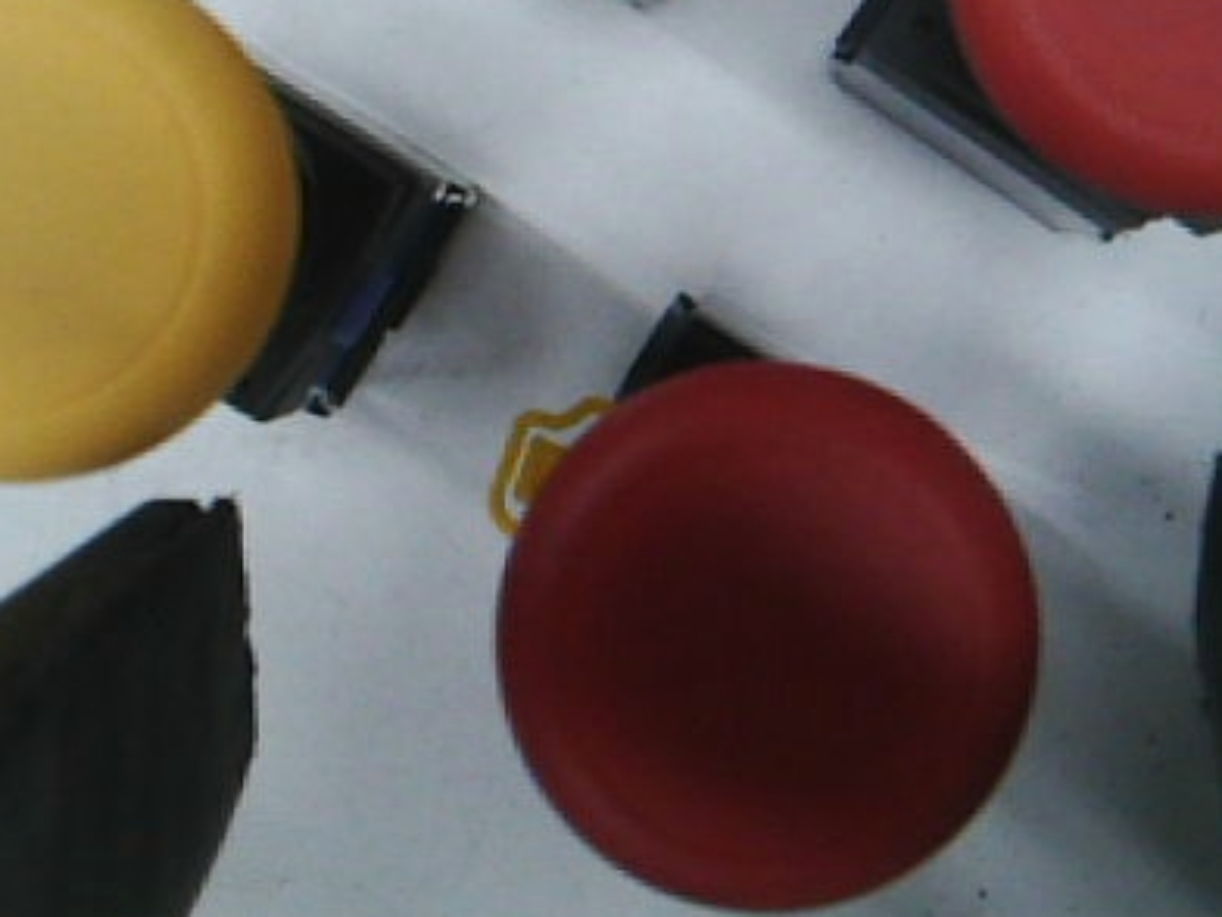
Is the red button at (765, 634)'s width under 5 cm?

Yep.

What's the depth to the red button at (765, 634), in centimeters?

10.6 cm.

